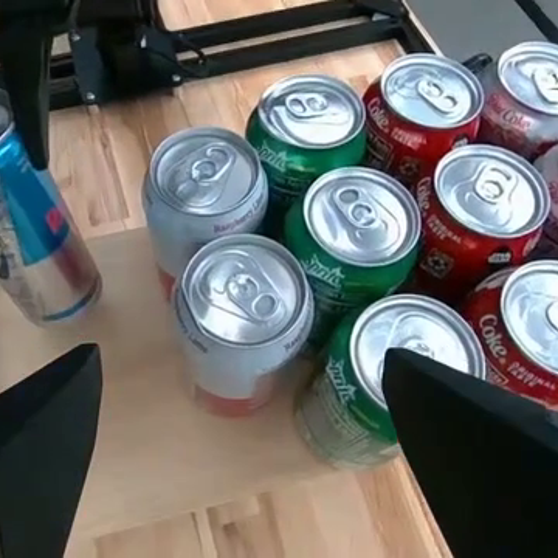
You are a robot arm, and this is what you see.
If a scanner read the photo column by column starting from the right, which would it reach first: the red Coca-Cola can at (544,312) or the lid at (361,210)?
the red Coca-Cola can

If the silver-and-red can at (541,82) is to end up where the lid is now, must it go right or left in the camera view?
left

